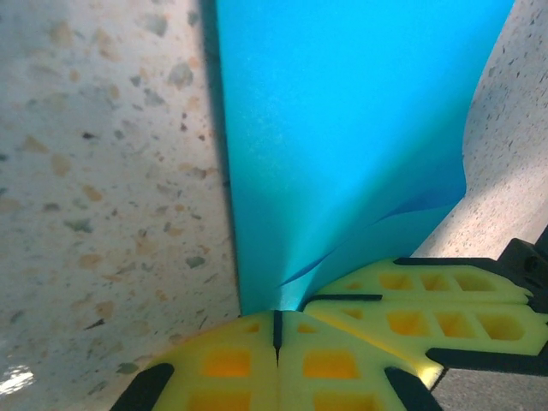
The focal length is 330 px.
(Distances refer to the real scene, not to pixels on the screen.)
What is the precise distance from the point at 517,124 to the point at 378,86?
126mm

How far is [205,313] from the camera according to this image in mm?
76

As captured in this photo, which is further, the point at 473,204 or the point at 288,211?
the point at 473,204

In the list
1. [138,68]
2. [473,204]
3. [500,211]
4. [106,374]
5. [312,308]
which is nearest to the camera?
[138,68]

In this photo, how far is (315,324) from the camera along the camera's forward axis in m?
0.080

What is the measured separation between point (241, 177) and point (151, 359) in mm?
44

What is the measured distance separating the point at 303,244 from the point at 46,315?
0.182ft

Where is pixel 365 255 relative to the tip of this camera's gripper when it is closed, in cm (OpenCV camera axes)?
(2.9, -1.7, 1.9)

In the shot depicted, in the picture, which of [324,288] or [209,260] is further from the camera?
[324,288]

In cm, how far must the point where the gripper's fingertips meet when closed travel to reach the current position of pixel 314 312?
1.2

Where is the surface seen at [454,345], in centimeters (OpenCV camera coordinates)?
(4.4, 3.4, 8.0)

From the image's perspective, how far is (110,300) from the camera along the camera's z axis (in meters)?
0.057

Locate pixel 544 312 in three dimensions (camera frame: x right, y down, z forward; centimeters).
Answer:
(7.4, 2.9, 9.0)

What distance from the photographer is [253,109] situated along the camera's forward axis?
0.186 feet

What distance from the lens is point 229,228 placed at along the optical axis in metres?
0.068

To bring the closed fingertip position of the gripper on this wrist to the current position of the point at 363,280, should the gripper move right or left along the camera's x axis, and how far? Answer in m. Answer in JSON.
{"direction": "right", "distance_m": 0.028}

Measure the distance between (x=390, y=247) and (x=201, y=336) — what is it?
74 millimetres

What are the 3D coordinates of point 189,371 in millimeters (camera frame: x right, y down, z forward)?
(-16, 31, 61)

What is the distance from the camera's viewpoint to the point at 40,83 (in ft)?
0.123

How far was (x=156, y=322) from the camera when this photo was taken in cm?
6.7

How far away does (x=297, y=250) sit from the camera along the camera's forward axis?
8.5cm

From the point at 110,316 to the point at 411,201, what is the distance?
0.098 m

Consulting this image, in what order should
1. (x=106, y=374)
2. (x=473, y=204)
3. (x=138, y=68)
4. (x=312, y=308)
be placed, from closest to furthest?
(x=138, y=68), (x=106, y=374), (x=312, y=308), (x=473, y=204)

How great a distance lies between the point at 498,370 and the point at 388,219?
5.1cm

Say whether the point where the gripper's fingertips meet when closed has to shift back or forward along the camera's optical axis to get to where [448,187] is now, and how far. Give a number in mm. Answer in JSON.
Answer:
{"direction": "forward", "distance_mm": 31}

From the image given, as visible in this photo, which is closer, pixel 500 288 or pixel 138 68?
pixel 138 68

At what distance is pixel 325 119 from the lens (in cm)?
7.0
